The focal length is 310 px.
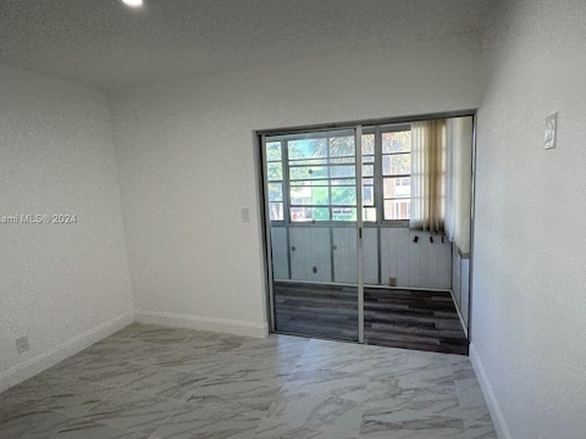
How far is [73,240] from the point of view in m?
2.96

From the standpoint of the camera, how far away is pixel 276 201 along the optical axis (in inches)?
133

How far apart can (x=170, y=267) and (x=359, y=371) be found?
6.94 ft

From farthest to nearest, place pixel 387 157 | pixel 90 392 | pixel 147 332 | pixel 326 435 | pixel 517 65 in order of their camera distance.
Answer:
1. pixel 387 157
2. pixel 147 332
3. pixel 90 392
4. pixel 326 435
5. pixel 517 65

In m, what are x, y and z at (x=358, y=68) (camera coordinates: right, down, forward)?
(0.52, -1.19, 2.44)

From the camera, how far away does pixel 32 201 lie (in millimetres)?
2660

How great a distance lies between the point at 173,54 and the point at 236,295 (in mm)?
2143

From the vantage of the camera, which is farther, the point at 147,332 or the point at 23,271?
the point at 147,332

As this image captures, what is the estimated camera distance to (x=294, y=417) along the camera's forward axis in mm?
2002

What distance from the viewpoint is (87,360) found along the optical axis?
286 cm

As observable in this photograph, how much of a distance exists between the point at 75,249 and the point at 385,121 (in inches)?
116

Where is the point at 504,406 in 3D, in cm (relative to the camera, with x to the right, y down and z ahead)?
(116, 103, 165)

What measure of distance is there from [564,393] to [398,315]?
7.89ft

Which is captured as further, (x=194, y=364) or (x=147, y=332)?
(x=147, y=332)

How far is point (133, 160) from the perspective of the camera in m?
3.27

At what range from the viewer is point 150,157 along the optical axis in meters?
3.19

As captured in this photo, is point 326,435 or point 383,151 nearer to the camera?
point 326,435

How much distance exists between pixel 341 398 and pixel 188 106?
276 cm

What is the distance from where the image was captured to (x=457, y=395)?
207cm

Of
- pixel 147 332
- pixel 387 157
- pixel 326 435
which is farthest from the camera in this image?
pixel 387 157

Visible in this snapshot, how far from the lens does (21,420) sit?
2.17m

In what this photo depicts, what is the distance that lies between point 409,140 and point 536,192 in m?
2.93

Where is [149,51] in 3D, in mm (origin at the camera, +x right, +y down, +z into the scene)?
(-1054, -1244, 2387)
